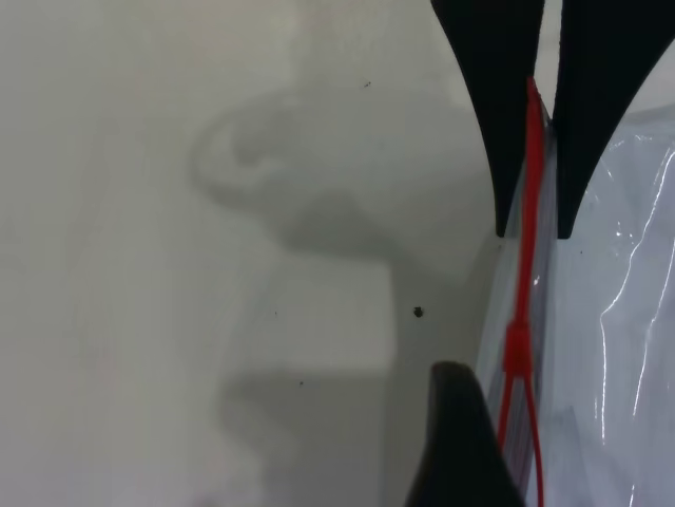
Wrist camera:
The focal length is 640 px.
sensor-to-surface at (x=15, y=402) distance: 275 mm
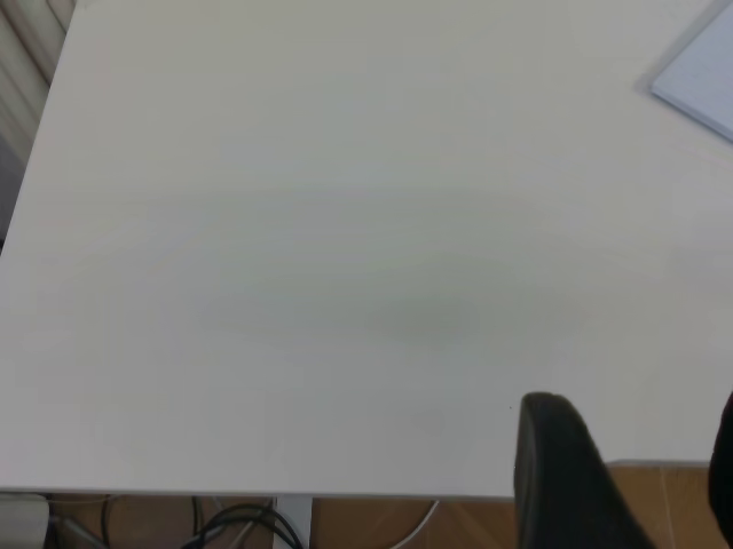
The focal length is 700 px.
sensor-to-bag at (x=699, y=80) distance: 579 mm
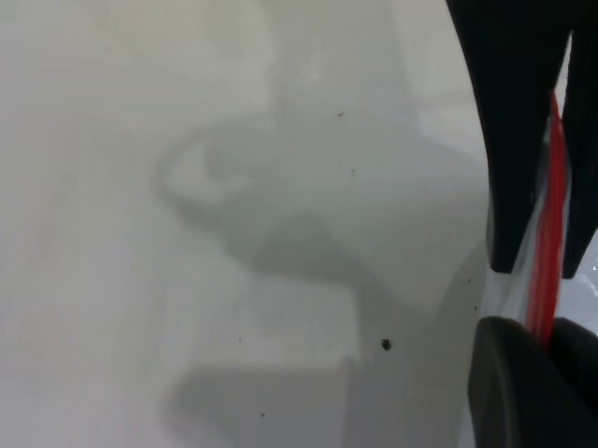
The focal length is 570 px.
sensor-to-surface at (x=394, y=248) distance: 267 mm
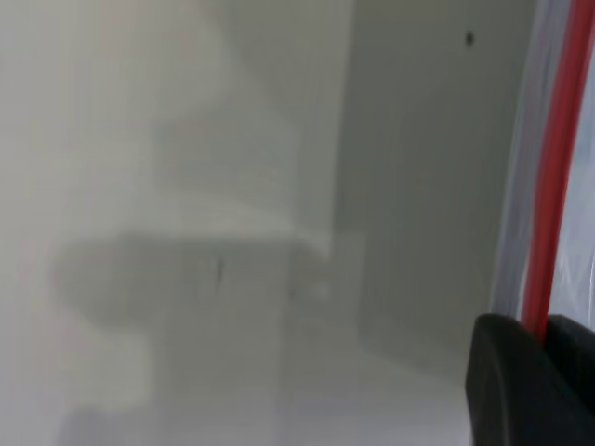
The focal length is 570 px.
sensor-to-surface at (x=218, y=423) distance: 211 mm
